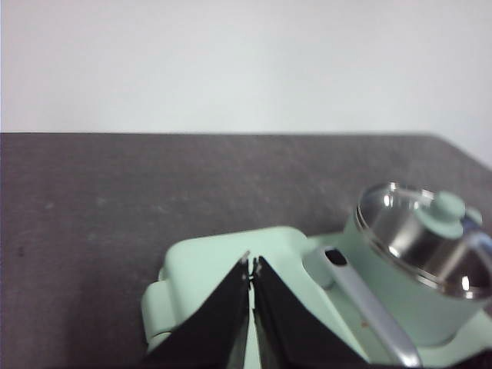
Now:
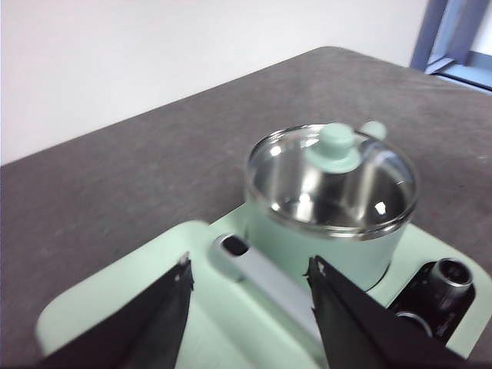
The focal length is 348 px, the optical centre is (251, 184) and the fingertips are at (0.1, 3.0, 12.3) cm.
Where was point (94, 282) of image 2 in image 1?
[202, 243]
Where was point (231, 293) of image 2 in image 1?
[317, 295]
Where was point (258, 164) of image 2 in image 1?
[369, 203]
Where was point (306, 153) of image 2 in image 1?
[416, 209]
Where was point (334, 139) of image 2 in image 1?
[448, 206]
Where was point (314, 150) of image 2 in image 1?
[423, 209]
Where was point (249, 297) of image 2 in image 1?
[331, 304]
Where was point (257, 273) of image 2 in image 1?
[350, 284]
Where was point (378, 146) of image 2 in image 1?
[477, 230]
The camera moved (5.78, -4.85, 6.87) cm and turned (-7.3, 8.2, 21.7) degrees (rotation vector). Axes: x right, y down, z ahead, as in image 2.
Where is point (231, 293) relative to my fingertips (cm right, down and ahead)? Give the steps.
Match in image 1: (317, 295)
Lens distortion: small
With the camera's turn undone = (317, 295) rotated by (7.3, -8.2, -21.7) degrees = (293, 226)
Disparity in y = 226 − 293 = -67 px
Pixels from centre = 226 − 184 = 42 px
Depth = (focal length × move down − pixels from centre × move ahead) / disparity = (348 × (-4.85) − 42 × 6.87) / (-67) = (-1687.8 − 288.54) / (-67) = -1976.34 / (-67) = 29.5 cm
Right of the camera = (x − centre x) × depth / focal length = (231 − 251) × 29.5 / 348 = -1.7 cm
Down from the camera = (y − centre y) × depth / focal length = (293 − 184) × 29.5 / 348 = 9.2 cm
From the fingertips = (right, down, depth) − fingertips = (-1.7, 9.2, 29.5) − (0.1, 3.0, 12.3) = (-1.8, 6.2, 17.2) cm
Between the fingers? no
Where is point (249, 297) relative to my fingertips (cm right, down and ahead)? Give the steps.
Match in image 1: (331, 304)
Lens distortion: small
With the camera's turn undone = (331, 304) rotated by (7.3, -8.2, -21.7) degrees = (308, 228)
Disparity in y = 228 − 297 = -69 px
Pixels from centre = 228 − 184 = 44 px
Depth = (focal length × move down − pixels from centre × move ahead) / disparity = (348 × (-4.85) − 44 × 6.87) / (-69) = (-1687.8 − 302.28) / (-69) = -1990.08 / (-69) = 28.8 cm
Right of the camera = (x − centre x) × depth / focal length = (249 − 251) × 28.8 / 348 = -0.2 cm
Down from the camera = (y − centre y) × depth / focal length = (297 − 184) × 28.8 / 348 = 9.4 cm
From the fingertips = (right, down, depth) − fingertips = (-0.2, 9.4, 28.8) − (0.1, 3.0, 12.3) = (-0.3, 6.4, 16.5) cm
Between the fingers? no
